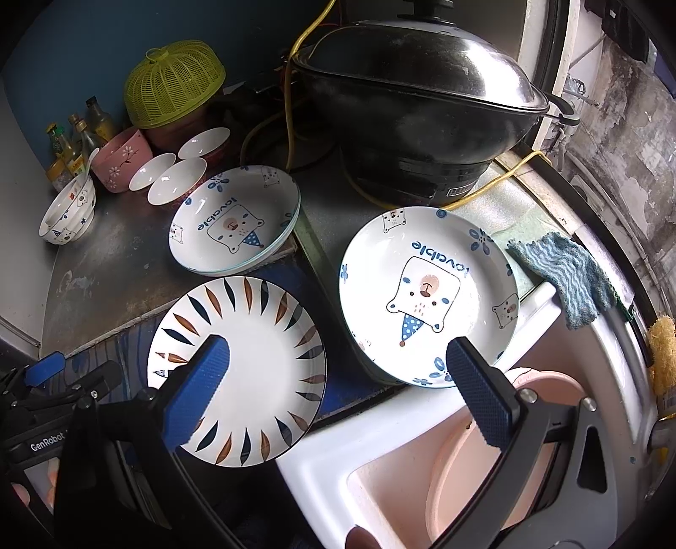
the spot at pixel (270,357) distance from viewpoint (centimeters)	24.8
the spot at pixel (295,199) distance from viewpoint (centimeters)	31.4
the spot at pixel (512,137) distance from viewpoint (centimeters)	17.9
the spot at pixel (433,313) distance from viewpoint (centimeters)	24.0
